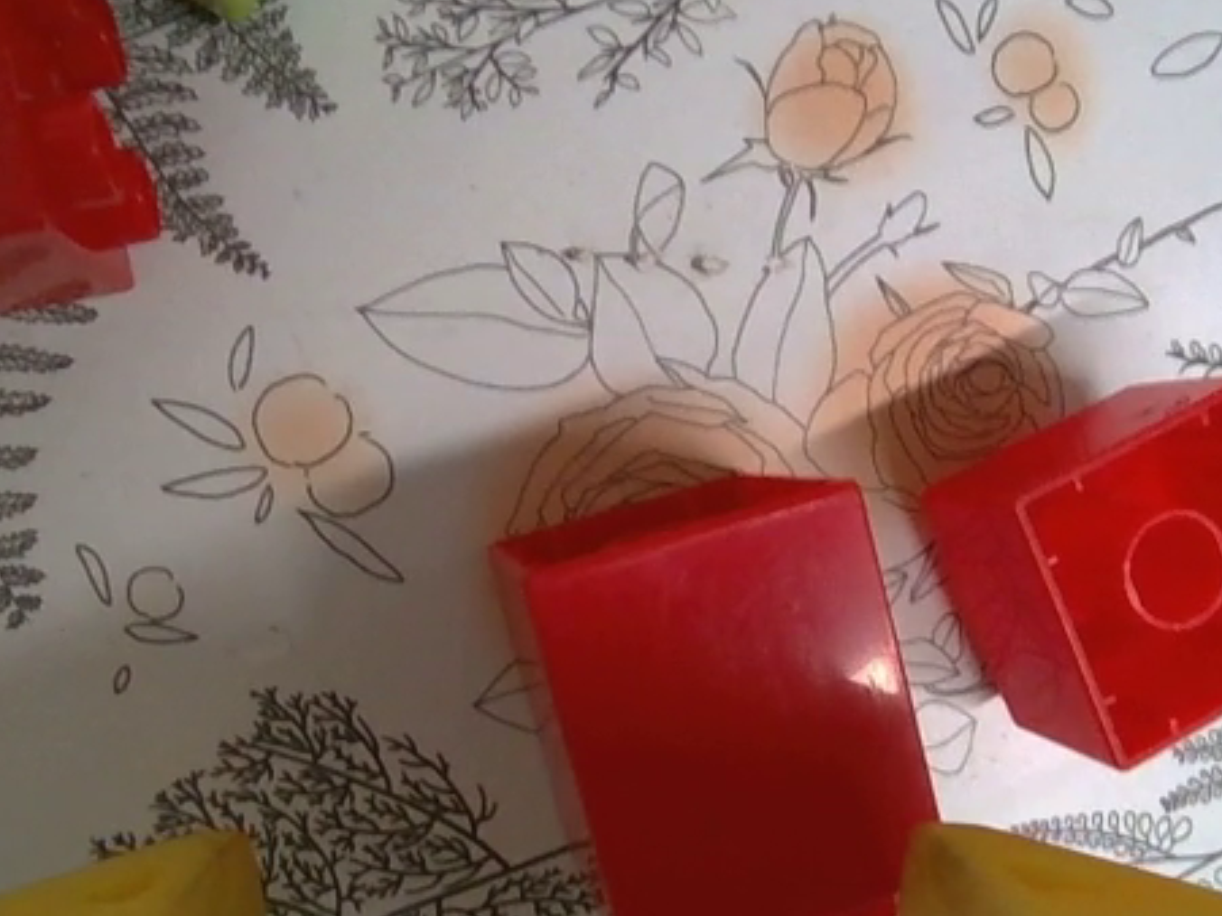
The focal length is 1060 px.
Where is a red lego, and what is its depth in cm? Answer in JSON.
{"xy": [730, 716], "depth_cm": 9.3}
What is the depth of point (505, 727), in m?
0.12
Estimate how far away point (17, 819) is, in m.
0.11
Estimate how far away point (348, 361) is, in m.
0.12
